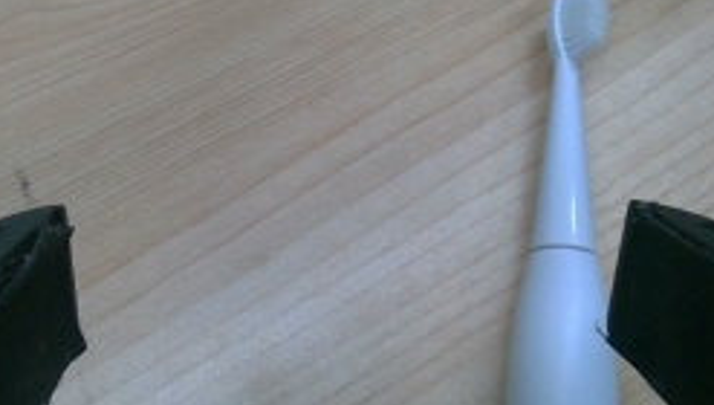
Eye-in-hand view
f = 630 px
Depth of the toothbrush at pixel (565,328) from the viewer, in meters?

Maybe 0.152 m.

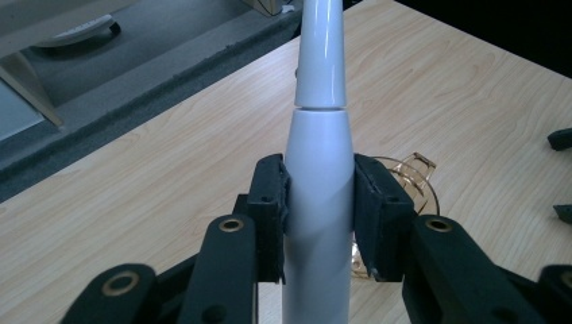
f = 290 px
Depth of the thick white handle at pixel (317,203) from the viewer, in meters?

Maybe 0.092 m.

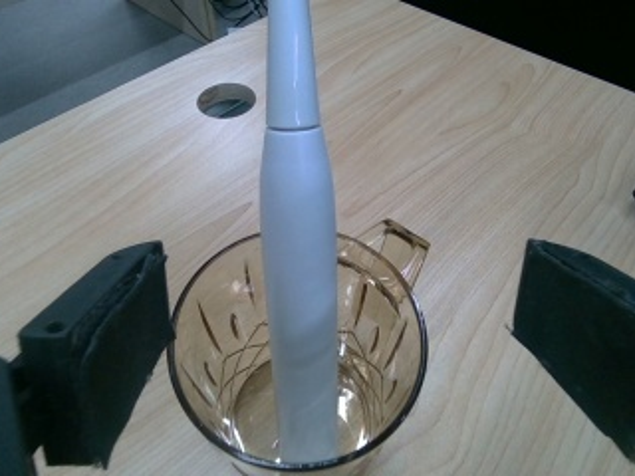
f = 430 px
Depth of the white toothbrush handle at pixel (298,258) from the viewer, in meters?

Maybe 0.130 m.

